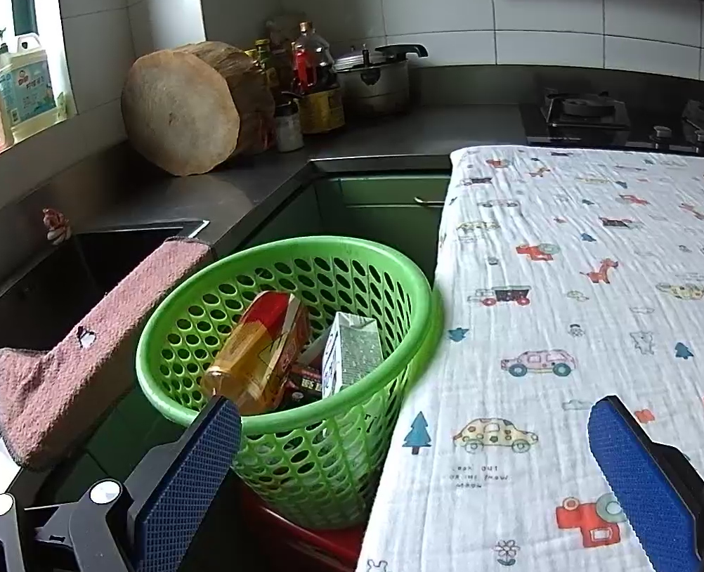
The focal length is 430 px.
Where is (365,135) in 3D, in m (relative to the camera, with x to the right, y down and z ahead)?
(0.026, -0.357, 0.987)

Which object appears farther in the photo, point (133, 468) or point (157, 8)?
point (157, 8)

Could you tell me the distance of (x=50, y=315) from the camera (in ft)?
2.313

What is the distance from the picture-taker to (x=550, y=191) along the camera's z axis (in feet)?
1.761

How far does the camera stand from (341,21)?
1165 mm

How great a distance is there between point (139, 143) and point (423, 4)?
0.879 m

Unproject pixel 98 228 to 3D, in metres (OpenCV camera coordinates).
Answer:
(-0.520, -0.112, 0.769)

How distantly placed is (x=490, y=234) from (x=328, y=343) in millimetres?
213

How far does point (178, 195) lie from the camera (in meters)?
0.834

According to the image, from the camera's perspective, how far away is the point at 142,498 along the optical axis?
7.1 centimetres

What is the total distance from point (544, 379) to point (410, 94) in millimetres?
1153

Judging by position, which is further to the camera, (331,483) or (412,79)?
(412,79)

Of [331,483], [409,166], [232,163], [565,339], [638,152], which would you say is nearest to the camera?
[565,339]

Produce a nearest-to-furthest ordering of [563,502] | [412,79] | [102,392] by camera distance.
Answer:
[563,502], [102,392], [412,79]

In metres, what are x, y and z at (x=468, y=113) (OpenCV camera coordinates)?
(0.300, -0.462, 1.061)

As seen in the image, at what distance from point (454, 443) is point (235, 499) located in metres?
0.396

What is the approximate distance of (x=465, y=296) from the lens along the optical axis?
0.374 m

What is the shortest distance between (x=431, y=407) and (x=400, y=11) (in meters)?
1.220

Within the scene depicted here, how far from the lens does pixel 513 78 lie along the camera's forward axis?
110.5cm

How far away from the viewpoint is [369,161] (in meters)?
0.845

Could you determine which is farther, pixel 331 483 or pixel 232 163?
pixel 232 163

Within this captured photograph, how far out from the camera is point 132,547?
6.3 centimetres
